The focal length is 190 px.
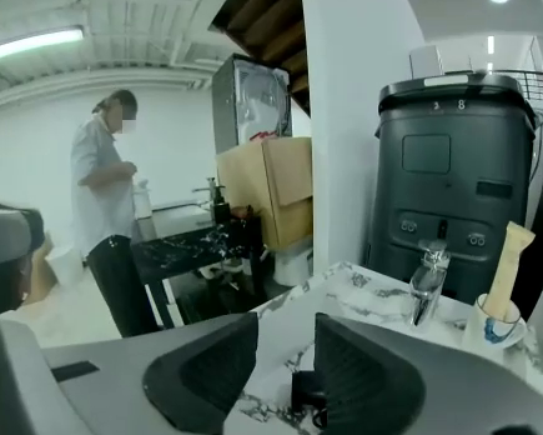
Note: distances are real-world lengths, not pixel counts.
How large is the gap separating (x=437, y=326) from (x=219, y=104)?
1.903 meters

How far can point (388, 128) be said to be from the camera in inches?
22.35

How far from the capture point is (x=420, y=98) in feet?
1.407

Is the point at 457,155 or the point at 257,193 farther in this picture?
the point at 257,193

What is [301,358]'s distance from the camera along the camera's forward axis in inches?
14.46

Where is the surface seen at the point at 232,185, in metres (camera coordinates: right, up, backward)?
(-0.201, 0.164, -0.962)

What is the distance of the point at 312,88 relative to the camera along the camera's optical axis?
67.0cm

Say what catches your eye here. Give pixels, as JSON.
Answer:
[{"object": "chrome tap", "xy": [432, 270]}]

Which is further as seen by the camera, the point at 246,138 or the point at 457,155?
the point at 246,138

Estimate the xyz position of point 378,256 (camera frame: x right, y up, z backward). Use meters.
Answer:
(0.438, -0.162, -0.691)

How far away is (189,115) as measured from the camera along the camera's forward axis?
2670 mm

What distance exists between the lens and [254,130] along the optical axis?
140.9cm

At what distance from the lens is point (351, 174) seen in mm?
796

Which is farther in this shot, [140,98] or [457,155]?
[140,98]

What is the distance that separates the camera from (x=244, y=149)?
78.0 cm

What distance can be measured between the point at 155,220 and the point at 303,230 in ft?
2.449

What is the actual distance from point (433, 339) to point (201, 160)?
3.246m

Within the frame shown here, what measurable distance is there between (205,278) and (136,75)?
8.743ft
